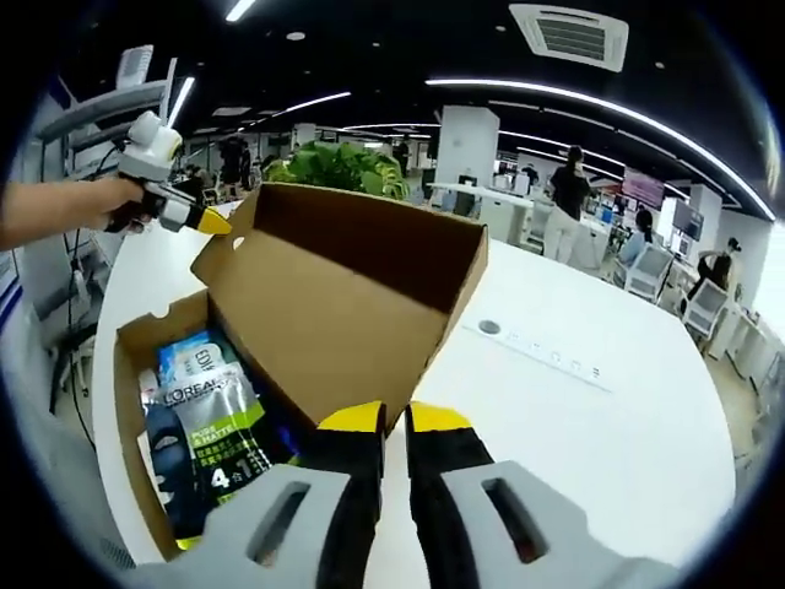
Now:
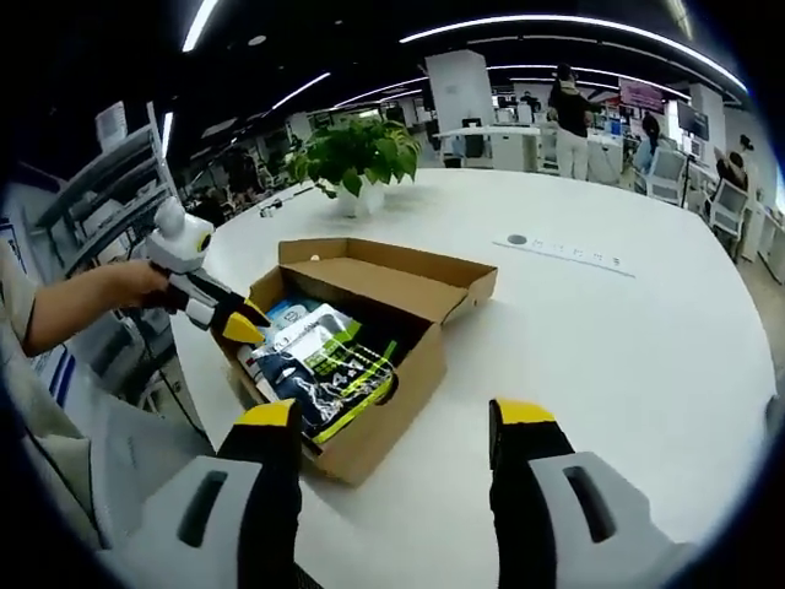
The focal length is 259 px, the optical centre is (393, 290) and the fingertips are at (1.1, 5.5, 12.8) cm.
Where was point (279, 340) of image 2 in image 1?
[173, 390]
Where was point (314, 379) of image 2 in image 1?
[193, 467]
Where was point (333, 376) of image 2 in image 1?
[214, 471]
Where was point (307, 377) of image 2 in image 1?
[186, 459]
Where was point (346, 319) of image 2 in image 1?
[251, 396]
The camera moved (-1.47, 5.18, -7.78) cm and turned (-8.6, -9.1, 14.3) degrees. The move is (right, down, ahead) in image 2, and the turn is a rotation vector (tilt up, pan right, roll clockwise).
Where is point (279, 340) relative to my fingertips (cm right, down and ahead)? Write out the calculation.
In image 1: (173, 390)
Lens distortion: too large to triangulate
Estimated depth ≈ 28.4 cm
Right of the camera ≈ -13.7 cm
Down from the camera ≈ 6.0 cm
Offset = (right, down, depth) - fingertips = (-13.7, 6.0, 28.4) - (1.1, 5.5, 12.8) = (-14.8, 0.5, 15.6) cm
Would the fingertips close on that exact spot? no
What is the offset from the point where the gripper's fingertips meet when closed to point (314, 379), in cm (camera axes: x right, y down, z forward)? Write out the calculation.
In image 1: (193, 467)
Lens distortion: too large to triangulate
Estimated depth ≈ 22.6 cm
Right of the camera ≈ -7.5 cm
Down from the camera ≈ 8.5 cm
Offset = (right, down, depth) - fingertips = (-7.5, 8.5, 22.6) - (1.1, 5.5, 12.8) = (-8.6, 3.0, 9.8) cm
Would the fingertips close on that exact spot? no
